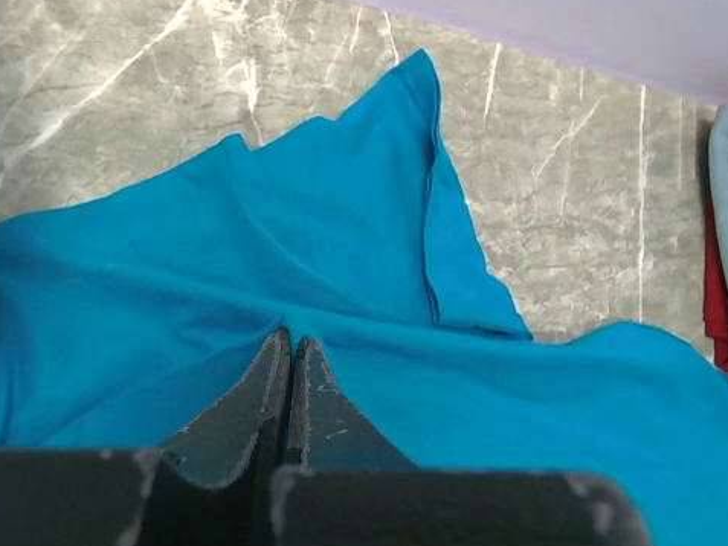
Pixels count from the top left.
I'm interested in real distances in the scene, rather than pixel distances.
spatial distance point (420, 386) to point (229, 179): 147 mm.
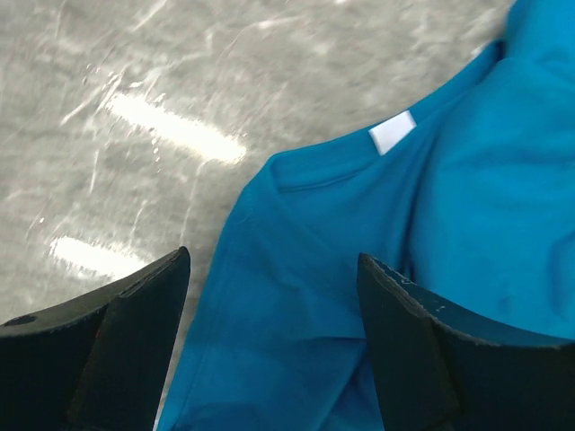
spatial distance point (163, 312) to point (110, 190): 80 mm.
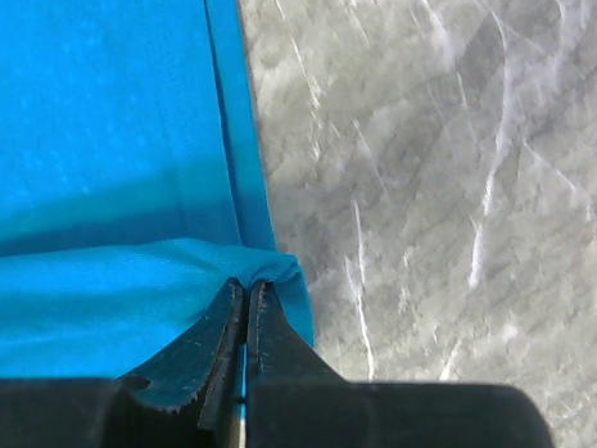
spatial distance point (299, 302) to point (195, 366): 104 mm.
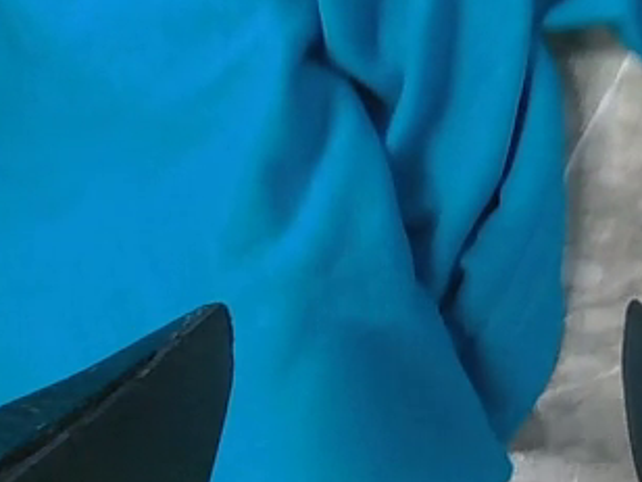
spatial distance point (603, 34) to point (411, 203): 58 mm.
